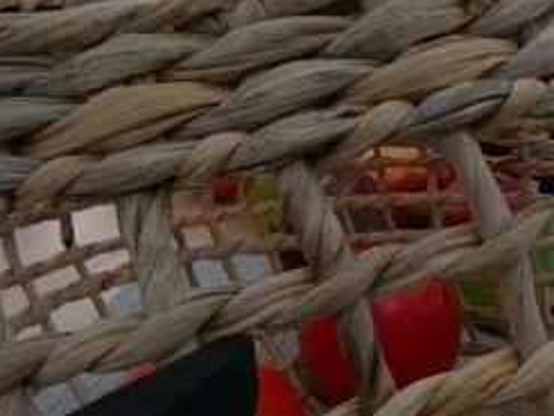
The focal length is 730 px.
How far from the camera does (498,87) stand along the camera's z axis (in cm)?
11.6

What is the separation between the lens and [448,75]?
0.116 m

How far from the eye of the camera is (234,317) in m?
0.110

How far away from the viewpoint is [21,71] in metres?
0.131

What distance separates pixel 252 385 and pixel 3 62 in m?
0.068

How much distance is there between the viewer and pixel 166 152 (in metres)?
0.117

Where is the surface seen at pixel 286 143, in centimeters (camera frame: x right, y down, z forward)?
(0.2, -1.0, 11.5)

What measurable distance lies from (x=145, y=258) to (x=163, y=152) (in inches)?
0.64

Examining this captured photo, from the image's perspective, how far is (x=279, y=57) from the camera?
12.2cm

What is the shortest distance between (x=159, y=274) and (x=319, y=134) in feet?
0.106

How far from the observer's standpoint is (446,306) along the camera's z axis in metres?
0.343

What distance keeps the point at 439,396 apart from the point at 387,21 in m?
0.060

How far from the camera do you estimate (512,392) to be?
100 millimetres

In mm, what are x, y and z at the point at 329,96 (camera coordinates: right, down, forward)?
(9, -18, 118)

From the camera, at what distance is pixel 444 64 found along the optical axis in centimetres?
11.6

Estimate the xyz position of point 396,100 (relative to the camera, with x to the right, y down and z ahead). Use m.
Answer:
(0.019, -0.017, 0.116)

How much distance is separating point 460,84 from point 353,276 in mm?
36
